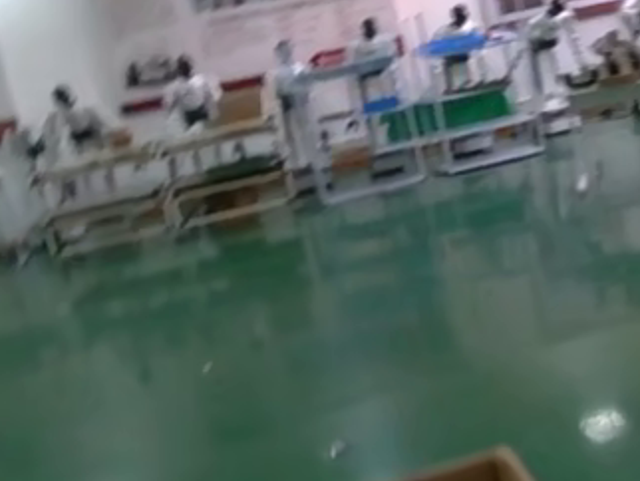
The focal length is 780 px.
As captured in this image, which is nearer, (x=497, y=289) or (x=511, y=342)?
(x=511, y=342)

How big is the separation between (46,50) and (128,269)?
2831mm

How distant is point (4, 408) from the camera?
3.747 metres

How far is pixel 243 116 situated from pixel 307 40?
1.271 meters

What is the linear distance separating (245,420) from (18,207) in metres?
5.077

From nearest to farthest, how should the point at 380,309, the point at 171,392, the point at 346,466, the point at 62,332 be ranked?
the point at 346,466, the point at 171,392, the point at 380,309, the point at 62,332

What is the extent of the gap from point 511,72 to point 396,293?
386.0cm

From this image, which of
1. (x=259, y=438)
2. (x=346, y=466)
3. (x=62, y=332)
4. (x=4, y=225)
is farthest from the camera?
(x=4, y=225)

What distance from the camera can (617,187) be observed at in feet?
16.614

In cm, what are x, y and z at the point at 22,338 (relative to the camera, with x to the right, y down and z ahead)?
(-178.9, 59.8, 484.4)

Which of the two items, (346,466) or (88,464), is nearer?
(346,466)

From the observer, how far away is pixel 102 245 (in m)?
7.195

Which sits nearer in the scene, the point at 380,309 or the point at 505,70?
the point at 380,309

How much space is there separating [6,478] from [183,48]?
558.0 centimetres

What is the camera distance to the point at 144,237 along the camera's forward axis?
7112 millimetres

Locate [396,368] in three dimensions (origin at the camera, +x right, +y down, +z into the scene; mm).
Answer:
(308, 512, 3091)

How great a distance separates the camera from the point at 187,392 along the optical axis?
3379mm

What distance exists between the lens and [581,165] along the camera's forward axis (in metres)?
5.967

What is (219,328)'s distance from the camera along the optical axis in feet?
13.611

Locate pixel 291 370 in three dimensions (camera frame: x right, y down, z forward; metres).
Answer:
(-0.119, 0.558, 3.348)

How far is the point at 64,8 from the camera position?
765.0 centimetres

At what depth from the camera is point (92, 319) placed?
493.9 cm

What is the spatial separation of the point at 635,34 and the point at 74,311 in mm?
4084
